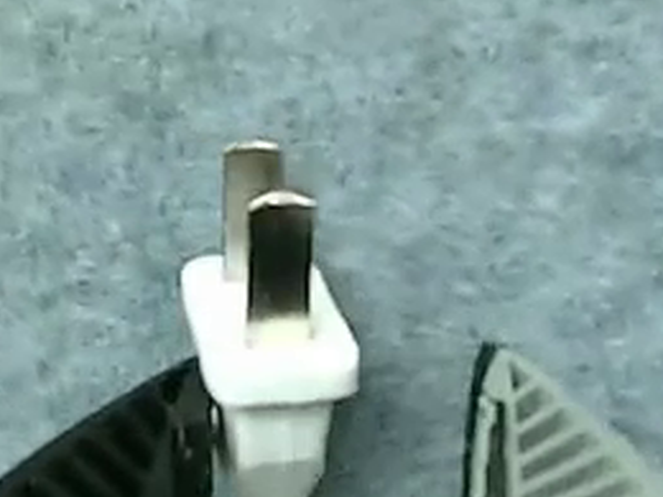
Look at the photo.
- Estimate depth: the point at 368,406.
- 128 millimetres
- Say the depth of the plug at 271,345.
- 109 millimetres
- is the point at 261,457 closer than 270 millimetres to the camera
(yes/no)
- yes
